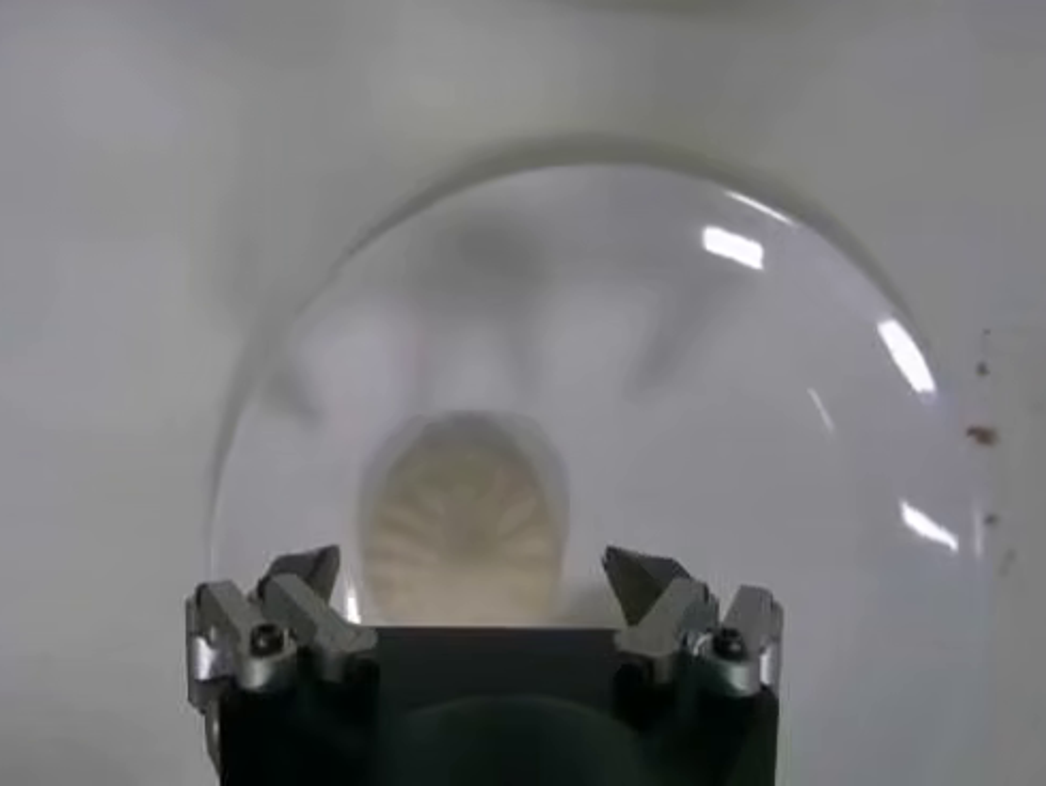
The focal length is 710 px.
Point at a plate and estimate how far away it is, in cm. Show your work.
Pixel: (690, 406)
Opposite edges: (302, 318), (982, 567)
Size in pixels = √((982 − 302)² + (567 − 318)²) = 724 px
Real size ≈ 30.8 cm
Depth = focal length × real size / size in pixels = 710 × 30.8 / 724 = 30.2 cm
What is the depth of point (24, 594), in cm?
28.5
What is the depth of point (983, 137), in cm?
31.6
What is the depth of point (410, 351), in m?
0.284
